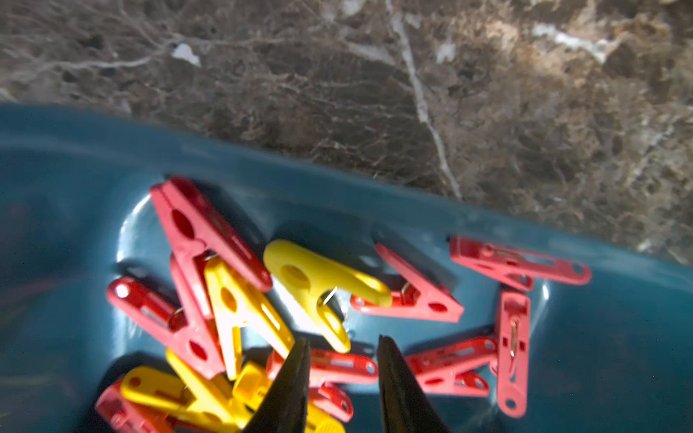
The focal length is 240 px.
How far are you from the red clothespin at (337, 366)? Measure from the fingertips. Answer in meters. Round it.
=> roughly 0.04 meters
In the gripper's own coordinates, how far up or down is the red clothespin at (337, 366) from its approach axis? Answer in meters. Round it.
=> 0.03 meters down
